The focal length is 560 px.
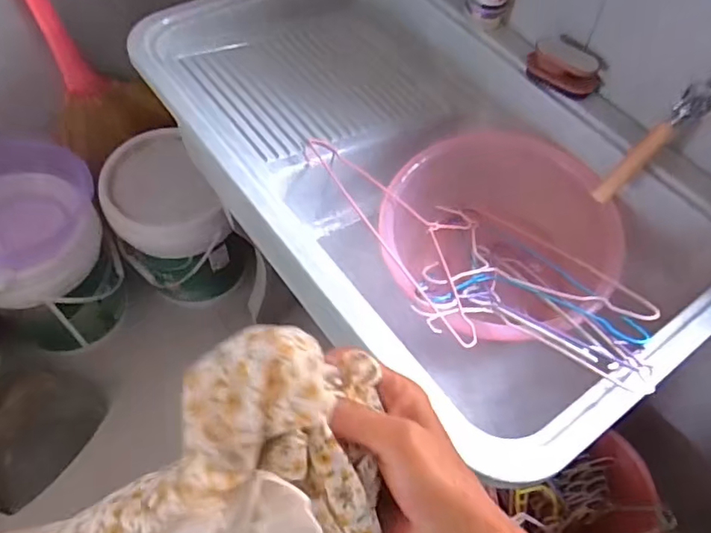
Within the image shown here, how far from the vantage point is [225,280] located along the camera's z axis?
4.902 ft

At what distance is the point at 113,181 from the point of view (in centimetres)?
129.9

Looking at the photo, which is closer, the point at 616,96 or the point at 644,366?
the point at 644,366

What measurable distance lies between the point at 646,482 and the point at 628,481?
0.04m

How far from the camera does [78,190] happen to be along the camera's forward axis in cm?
121.3

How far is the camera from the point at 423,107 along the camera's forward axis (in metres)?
1.02

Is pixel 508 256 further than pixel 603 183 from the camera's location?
Yes

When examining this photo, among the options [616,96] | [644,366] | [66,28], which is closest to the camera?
[644,366]

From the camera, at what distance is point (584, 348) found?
0.65 m

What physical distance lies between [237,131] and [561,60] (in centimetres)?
50.5

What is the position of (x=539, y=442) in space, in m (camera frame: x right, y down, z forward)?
(0.195, 0.186, 0.584)

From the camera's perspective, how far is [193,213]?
123.8 centimetres

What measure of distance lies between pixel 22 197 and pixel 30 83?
230mm

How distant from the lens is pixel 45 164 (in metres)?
1.20

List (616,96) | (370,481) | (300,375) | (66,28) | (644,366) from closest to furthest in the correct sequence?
(300,375)
(370,481)
(644,366)
(616,96)
(66,28)

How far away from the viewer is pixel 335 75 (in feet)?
3.44

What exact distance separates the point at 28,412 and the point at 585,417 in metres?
1.31

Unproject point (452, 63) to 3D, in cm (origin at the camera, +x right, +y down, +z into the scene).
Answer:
(17.5, -36.3, 101.7)

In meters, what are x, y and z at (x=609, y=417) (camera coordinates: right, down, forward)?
(0.269, 0.160, 0.583)

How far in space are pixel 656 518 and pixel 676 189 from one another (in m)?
0.62

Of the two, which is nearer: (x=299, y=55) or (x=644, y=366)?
(x=644, y=366)

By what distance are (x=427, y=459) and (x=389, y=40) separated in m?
0.95

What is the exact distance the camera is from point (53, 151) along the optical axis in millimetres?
1192
